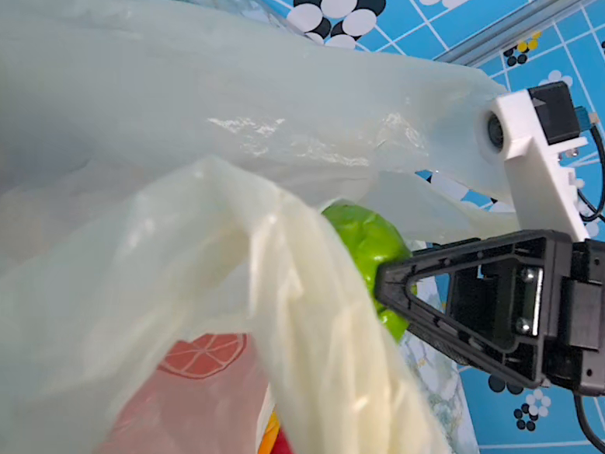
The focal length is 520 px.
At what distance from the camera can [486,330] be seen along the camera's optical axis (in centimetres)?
24.9

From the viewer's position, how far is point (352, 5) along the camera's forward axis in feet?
2.511

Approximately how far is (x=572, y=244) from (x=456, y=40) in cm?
73.6

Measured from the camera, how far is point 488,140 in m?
0.277

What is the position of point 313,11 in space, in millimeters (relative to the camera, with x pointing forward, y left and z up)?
(762, -21, 299)

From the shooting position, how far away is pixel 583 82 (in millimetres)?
774

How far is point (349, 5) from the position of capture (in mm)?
765

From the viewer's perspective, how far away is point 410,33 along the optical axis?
0.842 meters

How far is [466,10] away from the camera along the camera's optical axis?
809 millimetres

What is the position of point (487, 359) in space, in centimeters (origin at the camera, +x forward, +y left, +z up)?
(22.5, -8.3, -5.4)

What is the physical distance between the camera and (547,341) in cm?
22.1

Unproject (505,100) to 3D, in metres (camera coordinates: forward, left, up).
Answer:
(0.257, -0.107, 0.062)

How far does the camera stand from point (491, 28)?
2.808 ft
